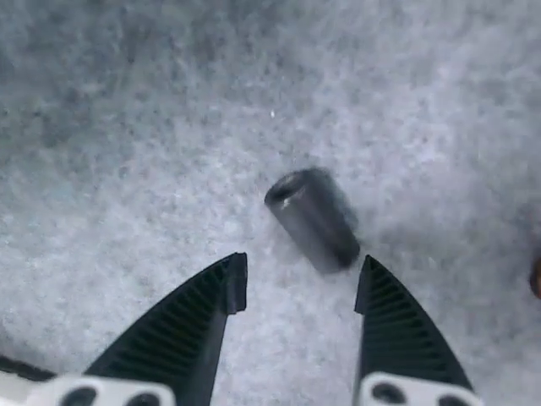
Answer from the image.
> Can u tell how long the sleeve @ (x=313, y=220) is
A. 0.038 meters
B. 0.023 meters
A. 0.038 meters
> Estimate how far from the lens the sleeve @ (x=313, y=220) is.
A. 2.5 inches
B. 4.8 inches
B. 4.8 inches
